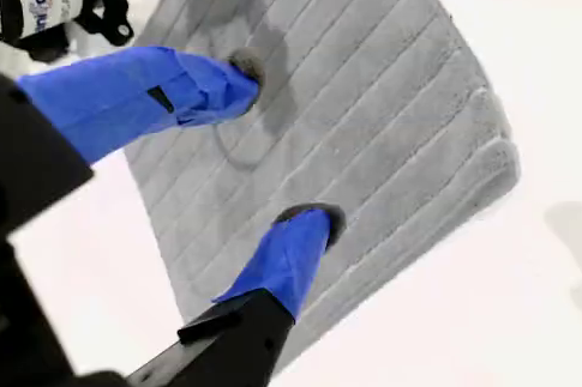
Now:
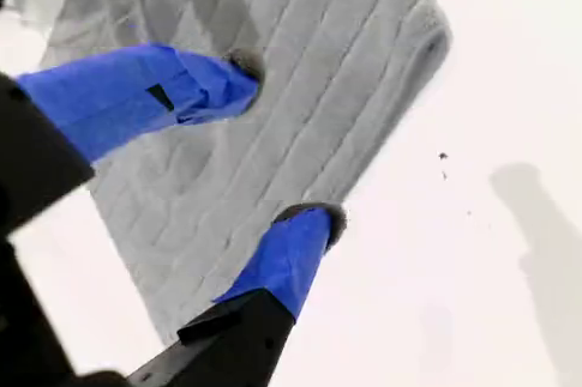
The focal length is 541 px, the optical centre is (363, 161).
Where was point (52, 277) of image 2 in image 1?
[99, 302]
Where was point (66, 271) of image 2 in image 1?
[113, 296]
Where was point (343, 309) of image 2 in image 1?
[372, 318]
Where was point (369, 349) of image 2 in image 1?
[396, 355]
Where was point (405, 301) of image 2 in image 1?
[429, 307]
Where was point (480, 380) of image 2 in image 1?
[502, 381]
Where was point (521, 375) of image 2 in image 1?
[540, 374]
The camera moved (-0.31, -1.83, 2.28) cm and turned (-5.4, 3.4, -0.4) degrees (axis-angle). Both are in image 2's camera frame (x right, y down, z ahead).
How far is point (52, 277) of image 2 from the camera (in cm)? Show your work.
Same point in image 1: (99, 302)
Lens distortion: small
Corrected for the turn = (99, 302) rotated by (5.4, -3.4, 0.4) degrees = (63, 250)
Shift in y = 250 - 277 = -27 px
Pixels from centre = 250 - 161 = 89 px
Depth = (focal length * move down - pixels from centre * move ahead) / shift = (541 * (-1.83) - 89 * 2.28) / (-27) = (-990.03 - 202.92) / (-27) = -1192.95 / (-27) = 44.2 cm
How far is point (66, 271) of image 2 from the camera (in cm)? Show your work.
Same point in image 1: (113, 296)
Lens distortion: small
Corrected for the turn = (113, 296) rotated by (5.4, -3.4, 0.4) degrees = (77, 244)
Shift in y = 244 - 271 = -27 px
Pixels from centre = 244 - 161 = 83 px
Depth = (focal length * move down - pixels from centre * move ahead) / shift = (541 * (-1.83) - 83 * 2.28) / (-27) = (-990.03 - 189.24) / (-27) = -1179.27 / (-27) = 43.7 cm
